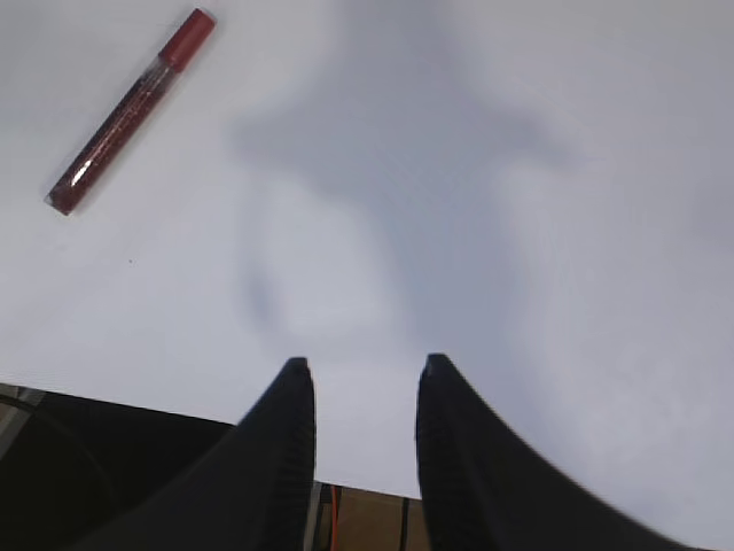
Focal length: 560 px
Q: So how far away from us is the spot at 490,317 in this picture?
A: 12.6 in
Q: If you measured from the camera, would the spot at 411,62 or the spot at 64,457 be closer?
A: the spot at 411,62
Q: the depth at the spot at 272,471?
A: 3.0 in
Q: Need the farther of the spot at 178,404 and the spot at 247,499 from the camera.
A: the spot at 178,404
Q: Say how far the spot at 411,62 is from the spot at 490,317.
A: 5.8 in
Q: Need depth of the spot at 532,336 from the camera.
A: 12.6 in
